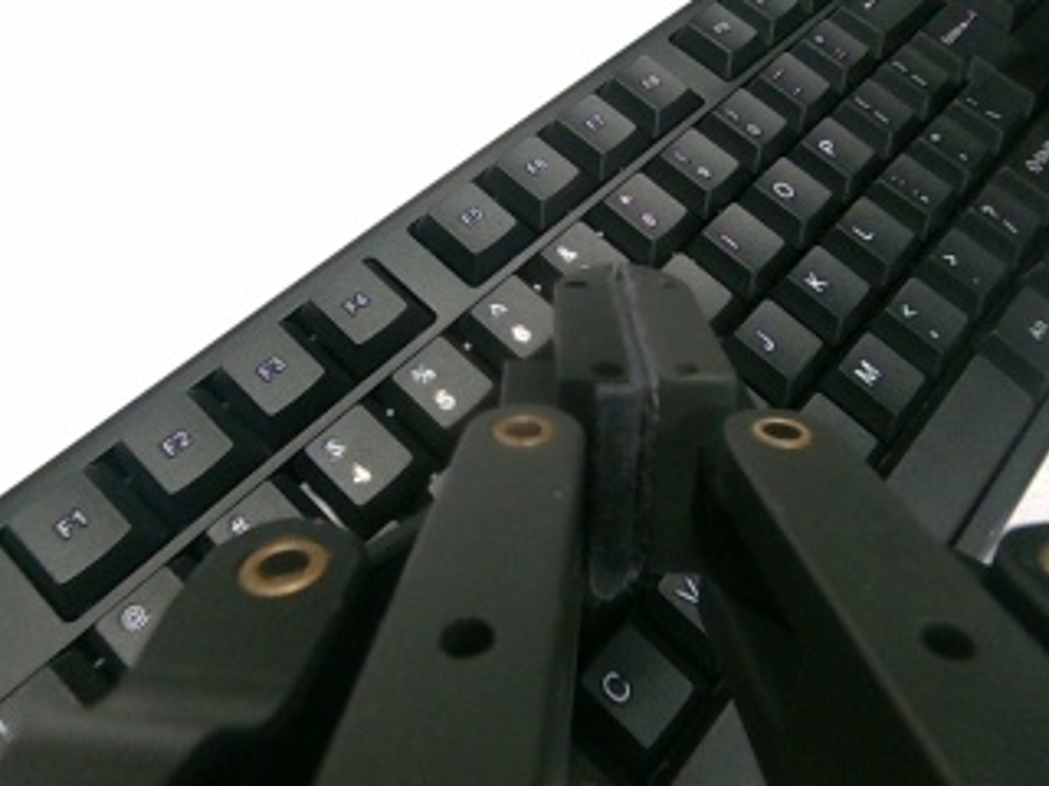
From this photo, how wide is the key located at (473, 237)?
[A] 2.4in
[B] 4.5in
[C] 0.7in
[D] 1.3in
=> C
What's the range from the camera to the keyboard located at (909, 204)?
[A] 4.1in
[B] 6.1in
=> B
